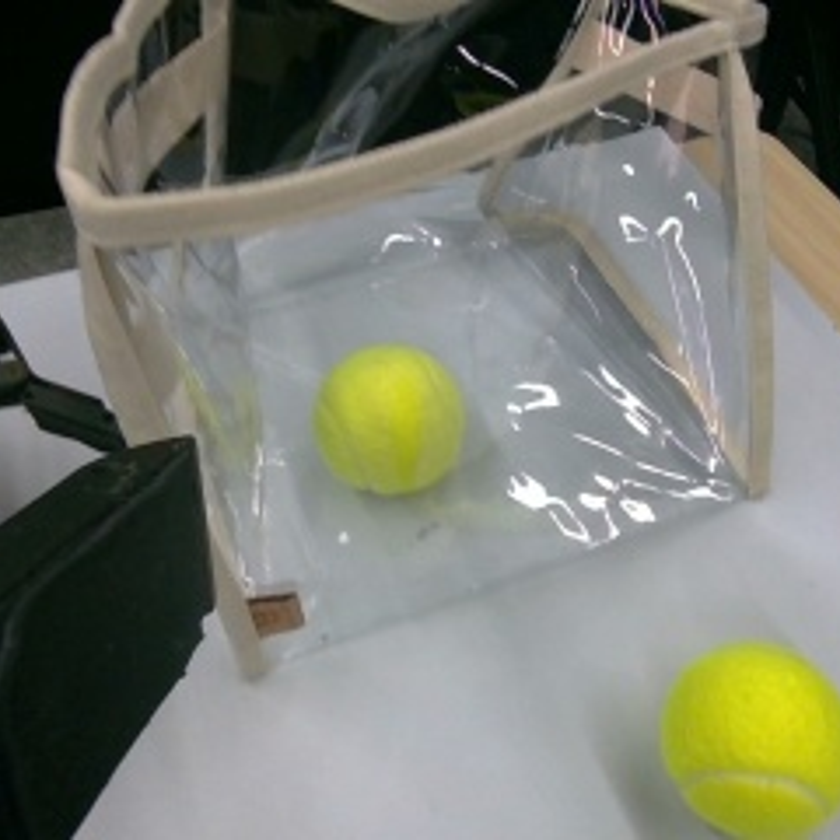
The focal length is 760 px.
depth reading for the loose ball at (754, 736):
246 millimetres.
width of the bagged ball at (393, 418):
64 millimetres.
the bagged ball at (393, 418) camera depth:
314 millimetres.
